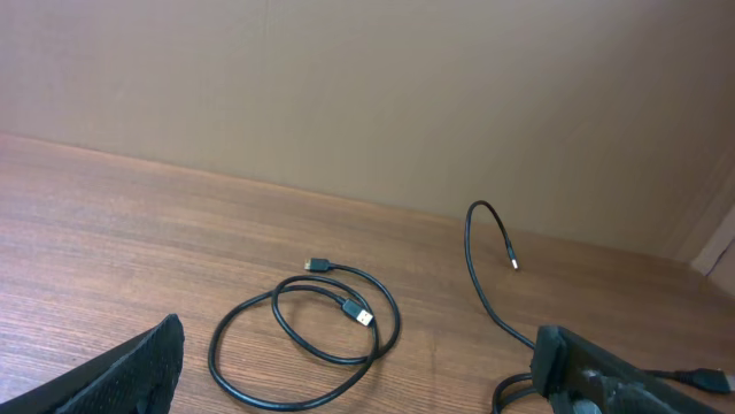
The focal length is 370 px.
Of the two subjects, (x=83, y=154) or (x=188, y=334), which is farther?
(x=83, y=154)

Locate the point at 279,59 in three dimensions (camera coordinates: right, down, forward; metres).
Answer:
(-0.127, -0.221, 0.559)

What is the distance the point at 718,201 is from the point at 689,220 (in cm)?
4.6

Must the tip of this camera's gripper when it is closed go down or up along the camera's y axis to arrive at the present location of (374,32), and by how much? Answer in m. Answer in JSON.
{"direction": "up", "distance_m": 0.283}

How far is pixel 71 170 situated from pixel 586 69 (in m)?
0.773

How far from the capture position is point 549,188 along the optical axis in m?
0.609

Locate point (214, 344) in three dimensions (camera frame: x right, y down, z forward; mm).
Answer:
(-126, 117, 313)

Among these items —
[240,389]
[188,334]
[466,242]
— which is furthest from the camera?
[466,242]

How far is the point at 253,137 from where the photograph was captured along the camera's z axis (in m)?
0.613

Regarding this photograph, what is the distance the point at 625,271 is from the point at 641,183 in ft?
0.482

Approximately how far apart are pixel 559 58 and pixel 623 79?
9.9 centimetres

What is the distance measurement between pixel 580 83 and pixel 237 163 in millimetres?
552

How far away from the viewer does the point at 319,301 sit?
38.9 centimetres

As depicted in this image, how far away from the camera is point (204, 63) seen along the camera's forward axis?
22.47 inches

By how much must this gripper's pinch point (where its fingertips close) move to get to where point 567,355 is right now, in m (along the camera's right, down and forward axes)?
(0.046, -0.001, -0.012)

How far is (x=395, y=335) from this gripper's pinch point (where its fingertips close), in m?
0.280

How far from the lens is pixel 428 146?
59.6 centimetres

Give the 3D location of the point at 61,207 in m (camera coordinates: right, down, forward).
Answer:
(-0.378, 0.002, 0.460)

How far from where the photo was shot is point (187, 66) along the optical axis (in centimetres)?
57.5

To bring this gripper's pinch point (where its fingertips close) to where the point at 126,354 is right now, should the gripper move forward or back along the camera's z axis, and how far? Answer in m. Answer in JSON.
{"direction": "back", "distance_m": 0.021}

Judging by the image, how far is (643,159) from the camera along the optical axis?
1.893ft

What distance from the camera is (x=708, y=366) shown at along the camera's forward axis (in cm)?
40.1

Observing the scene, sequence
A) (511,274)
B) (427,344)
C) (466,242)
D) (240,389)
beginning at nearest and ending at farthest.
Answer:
(240,389)
(427,344)
(466,242)
(511,274)

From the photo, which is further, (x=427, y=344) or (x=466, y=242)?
(x=466, y=242)

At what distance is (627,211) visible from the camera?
24.15 inches

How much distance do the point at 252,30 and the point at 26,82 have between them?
39.7 cm

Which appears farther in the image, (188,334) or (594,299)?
(594,299)
